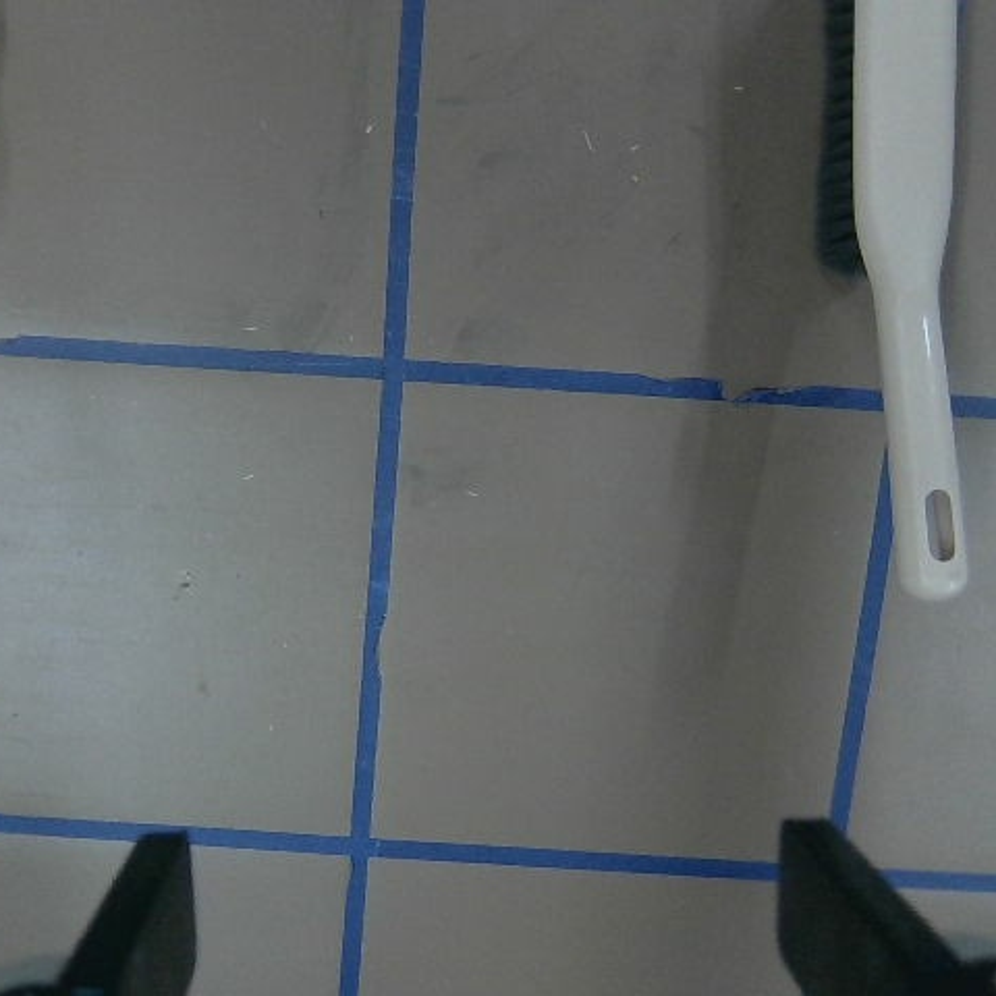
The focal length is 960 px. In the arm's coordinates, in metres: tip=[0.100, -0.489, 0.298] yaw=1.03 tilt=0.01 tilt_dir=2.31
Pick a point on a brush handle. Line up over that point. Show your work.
Brush handle: at (903, 36)
Going straight down, the gripper lands at: (435, 564)
Offset right in the picture ≈ 0.184 m
Offset up in the picture ≈ 0.216 m
Picture right, in the arm's axes = (cos(yaw), sin(yaw)) = (cos(1.03), sin(1.03)) = (0.515, 0.857)
Picture up, in the arm's axes = (-sin(yaw), cos(yaw)) = (-0.857, 0.515)
Move = offset right × picture right + offset up × picture up = 0.184 × (0.515, 0.857) + 0.216 × (-0.857, 0.515) = (-0.090, 0.269) m
Target = tip + move = (0.100, -0.489) + (-0.090, 0.269) = (0.010, -0.220) m
Distance to move = √((-0.090)² + 0.269²) = 0.284 m
Lined up before moving (within 0.02 m)? 0.284 ≥ 0.02, so no
